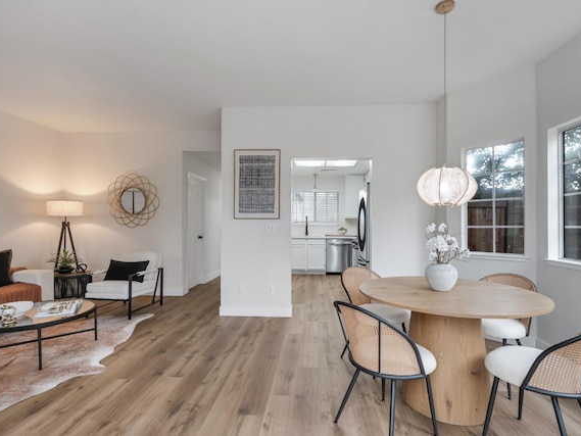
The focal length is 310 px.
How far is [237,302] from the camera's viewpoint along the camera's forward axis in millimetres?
3914

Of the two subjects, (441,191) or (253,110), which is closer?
(441,191)

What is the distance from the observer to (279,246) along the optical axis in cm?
390

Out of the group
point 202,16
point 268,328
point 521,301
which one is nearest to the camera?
point 521,301

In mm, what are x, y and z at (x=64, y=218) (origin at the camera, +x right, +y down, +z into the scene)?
(-3556, 0, 4935)

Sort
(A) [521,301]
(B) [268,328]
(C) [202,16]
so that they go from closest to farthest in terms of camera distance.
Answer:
(A) [521,301], (C) [202,16], (B) [268,328]

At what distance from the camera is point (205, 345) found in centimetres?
300

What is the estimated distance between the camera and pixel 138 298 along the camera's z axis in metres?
4.78

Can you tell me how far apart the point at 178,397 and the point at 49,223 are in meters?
4.11

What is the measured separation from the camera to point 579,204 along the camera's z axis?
248cm

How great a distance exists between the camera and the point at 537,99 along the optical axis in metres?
2.78

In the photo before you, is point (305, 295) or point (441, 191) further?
point (305, 295)

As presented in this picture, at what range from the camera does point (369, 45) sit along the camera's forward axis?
251cm

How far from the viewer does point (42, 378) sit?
2378 mm

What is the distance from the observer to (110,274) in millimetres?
4096

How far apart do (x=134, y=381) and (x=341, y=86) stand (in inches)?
129

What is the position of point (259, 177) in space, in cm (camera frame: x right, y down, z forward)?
(-39, -52, 391)

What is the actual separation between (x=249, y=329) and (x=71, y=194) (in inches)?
149

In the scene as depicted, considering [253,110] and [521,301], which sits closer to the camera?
[521,301]

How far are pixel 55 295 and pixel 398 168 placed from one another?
4.78m

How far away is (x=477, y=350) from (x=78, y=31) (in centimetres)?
353

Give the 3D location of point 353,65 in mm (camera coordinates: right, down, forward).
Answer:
(589, -1413, 2847)

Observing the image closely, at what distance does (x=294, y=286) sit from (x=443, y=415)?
3.95 metres
